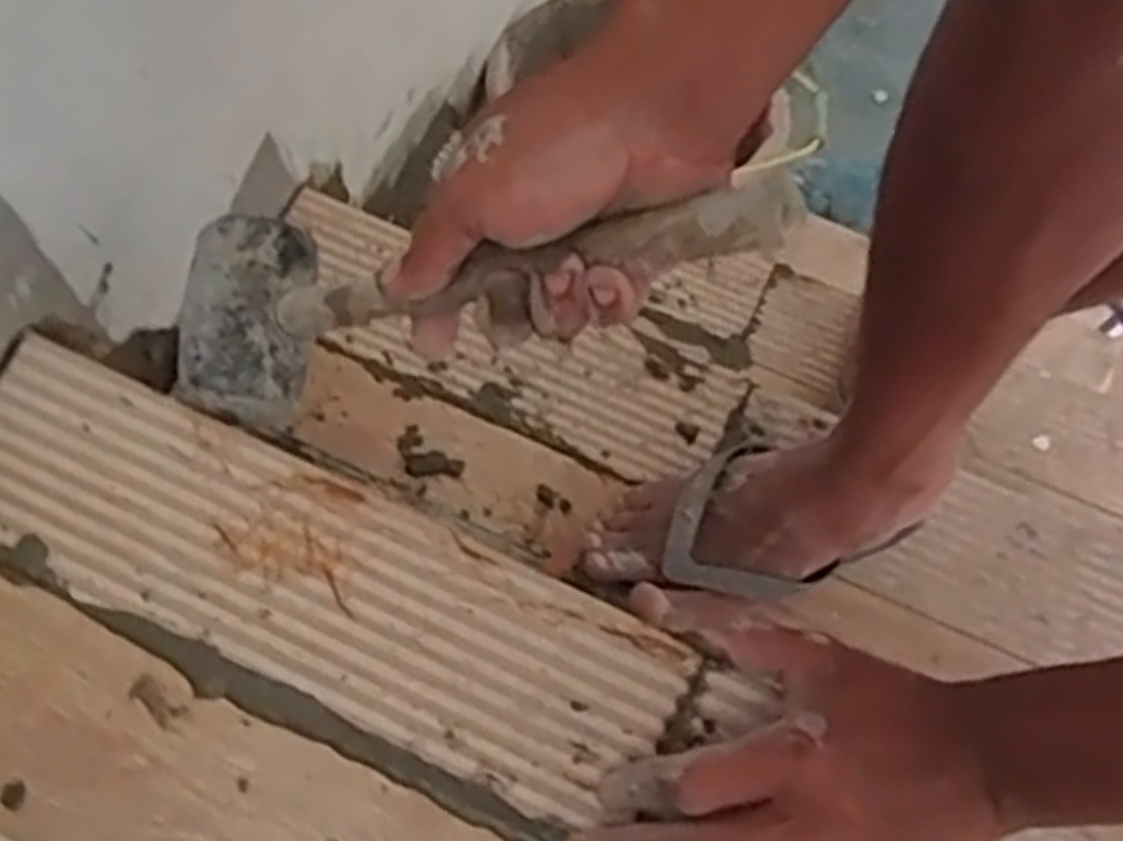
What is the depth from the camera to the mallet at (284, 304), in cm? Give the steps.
Opposite edges: (185, 286), (779, 244)
Real size across the view ≈ 23.4 cm
Size in pixels = √((779 - 185)² + (286 - 244)²) = 595 px
Focal length ≈ 1130 px
Distance = focal length · real size / size in pixels = 1130 · 23.4 / 595 = 44.4 cm
